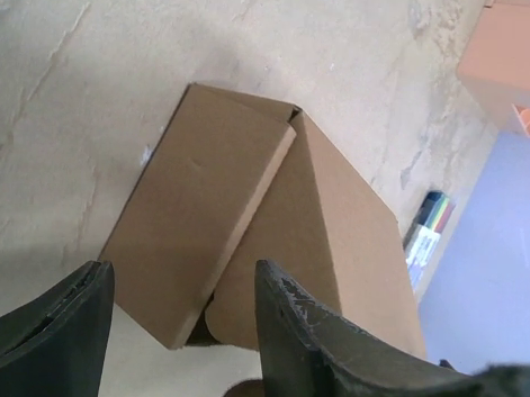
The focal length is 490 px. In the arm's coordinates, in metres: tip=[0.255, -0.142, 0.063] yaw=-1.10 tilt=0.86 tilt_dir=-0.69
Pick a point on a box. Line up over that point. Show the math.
Box: pixel (251, 194)
Where the gripper would land: (77, 203)
Gap right in the picture ≈ 0.043 m
Gap up in the picture ≈ 0.005 m
Picture right, in the arm's axes = (cos(yaw), sin(yaw)) = (cos(-1.10), sin(-1.10)) = (0.454, -0.891)
Picture up, in the arm's axes = (-sin(yaw), cos(yaw)) = (0.891, 0.454)
Move = gap right × picture right + gap up × picture up = 0.043 × (0.454, -0.891) + 0.005 × (0.891, 0.454) = (0.024, -0.036) m
Goal = tip + move = (0.255, -0.142) + (0.024, -0.036) = (0.279, -0.178) m
Length of the move = √(0.024² + (-0.036)²) = 0.043 m
Lined up to begin with (within 0.02 m)? 0.043 ≥ 0.02, so no
